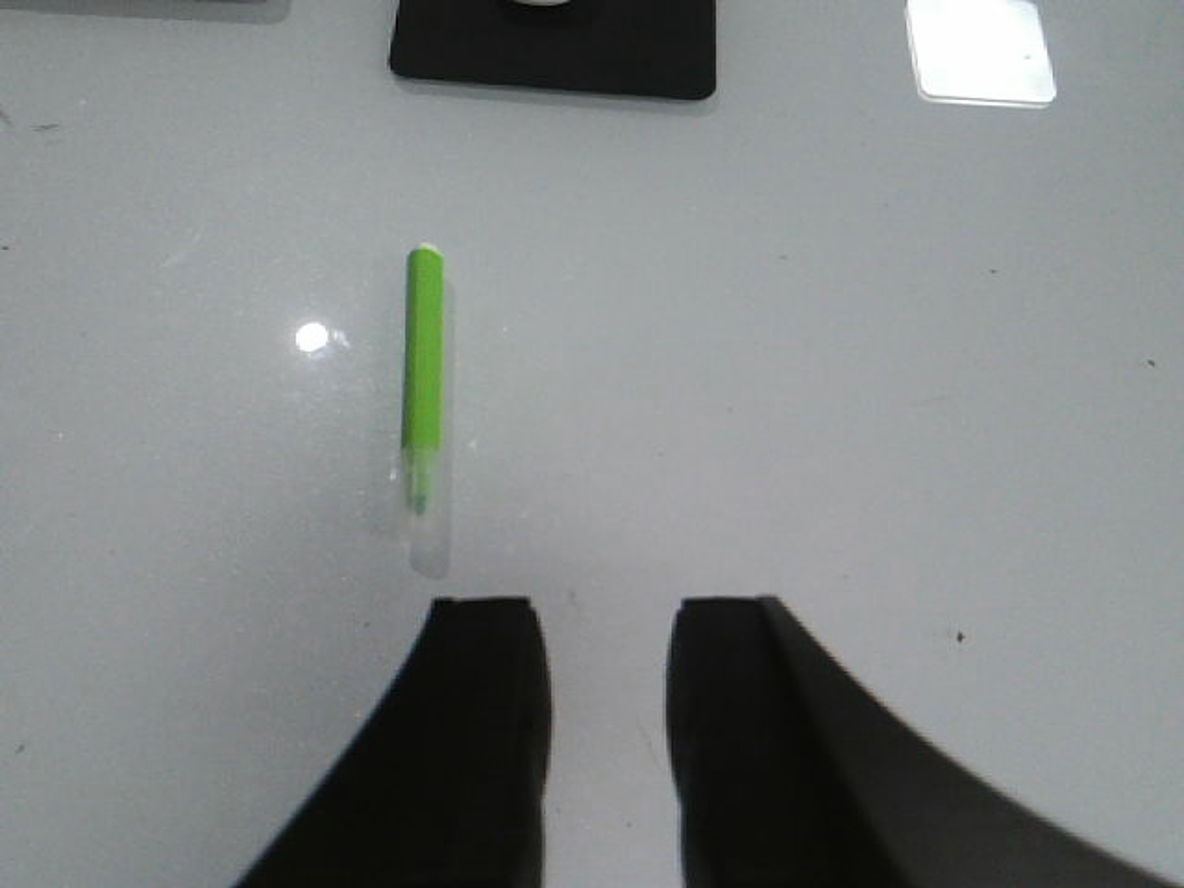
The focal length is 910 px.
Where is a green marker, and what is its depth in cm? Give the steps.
Position in the image: (426, 263)
Edges: (420, 515), (427, 245)
Size in pixels = sqrt((427 - 420)**2 + (515 - 245)**2) = 270 px
Real size ~ 11.9 cm
Depth = focal length * real size / size in pixels = 910 * 11.9 / 270 = 40.1 cm
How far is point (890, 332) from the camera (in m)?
0.410
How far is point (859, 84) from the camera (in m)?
0.470
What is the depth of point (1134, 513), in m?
0.380
